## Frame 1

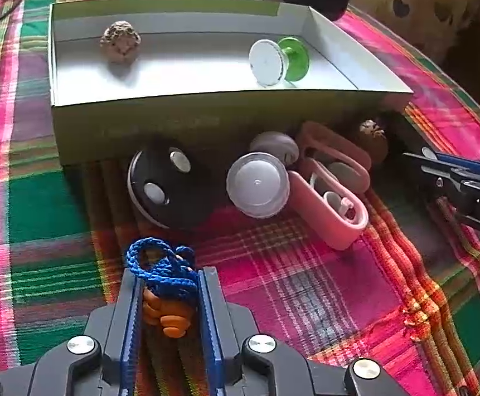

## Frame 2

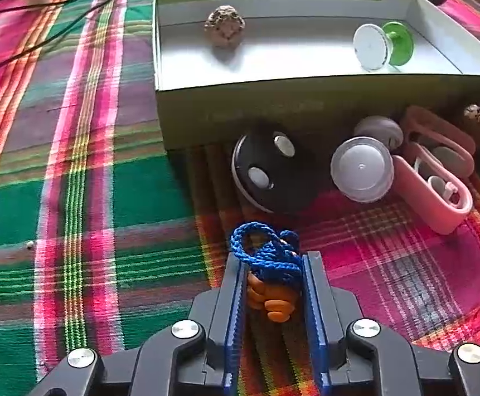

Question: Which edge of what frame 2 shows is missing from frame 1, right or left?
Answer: Left

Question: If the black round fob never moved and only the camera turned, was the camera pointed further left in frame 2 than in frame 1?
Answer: Yes

